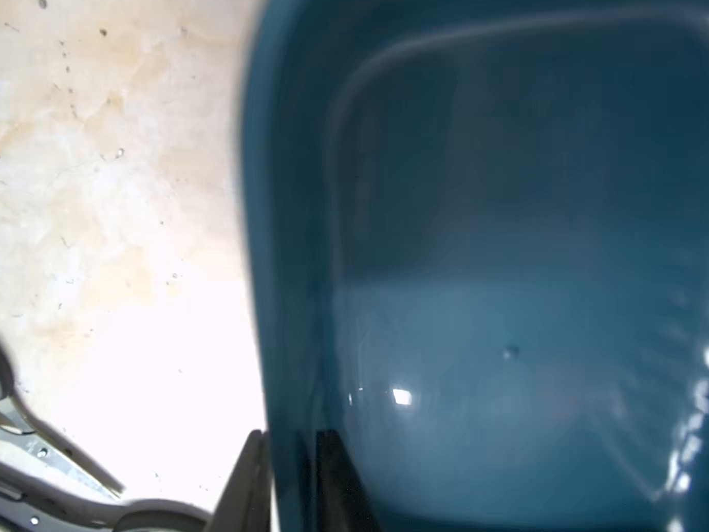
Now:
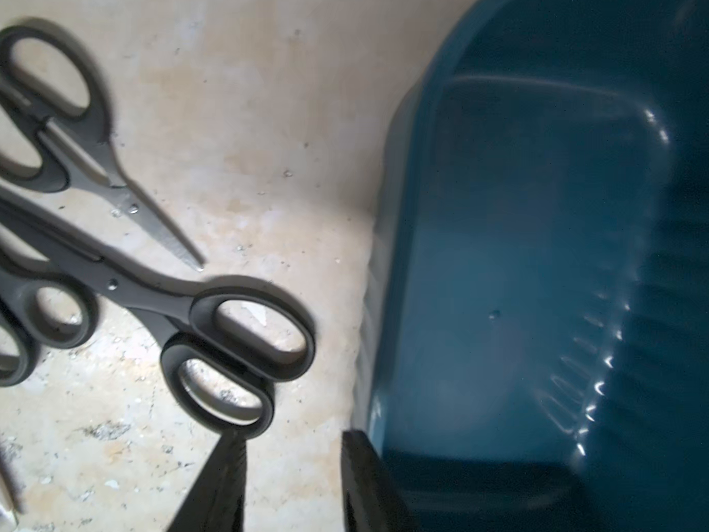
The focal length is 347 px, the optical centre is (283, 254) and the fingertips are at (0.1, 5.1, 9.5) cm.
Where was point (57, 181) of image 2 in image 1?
out of view
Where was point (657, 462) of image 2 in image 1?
out of view
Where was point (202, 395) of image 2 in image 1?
out of view
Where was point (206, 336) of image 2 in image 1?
out of view
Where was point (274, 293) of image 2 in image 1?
[197, 515]
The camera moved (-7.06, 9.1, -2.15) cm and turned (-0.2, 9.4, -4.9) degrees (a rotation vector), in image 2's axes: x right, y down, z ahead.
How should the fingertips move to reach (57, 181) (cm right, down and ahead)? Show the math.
In image 1: out of view, so can't triangulate
Estimated depth: about 15.3 cm
Right of the camera: about -10.0 cm
Down from the camera: about -3.0 cm
Offset = (right, down, depth) - fingertips = (-10.0, -3.0, 15.3) - (0.1, 5.1, 9.5) = (-10.1, -8.1, 5.8) cm
Would the fingertips close on that exact spot? no
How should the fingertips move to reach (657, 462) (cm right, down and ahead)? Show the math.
In image 1: out of view, so can't triangulate
Estimated depth: about 16.6 cm
Right of the camera: about 18.0 cm
Down from the camera: about 9.4 cm
Offset = (right, down, depth) - fingertips = (18.0, 9.4, 16.6) - (0.1, 5.1, 9.5) = (17.9, 4.3, 7.1) cm
Would the fingertips close on that exact spot? no
